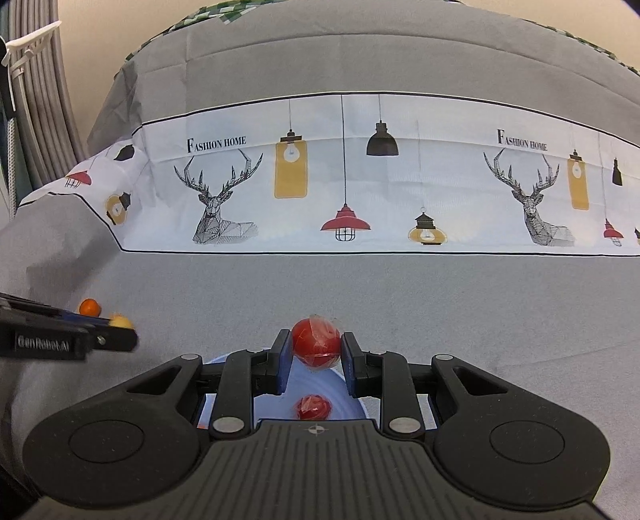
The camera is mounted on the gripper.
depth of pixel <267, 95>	0.50 m
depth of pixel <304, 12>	0.43 m
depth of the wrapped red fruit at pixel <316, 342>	0.13 m
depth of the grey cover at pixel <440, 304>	0.36 m
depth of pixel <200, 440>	0.05 m
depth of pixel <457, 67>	0.43 m
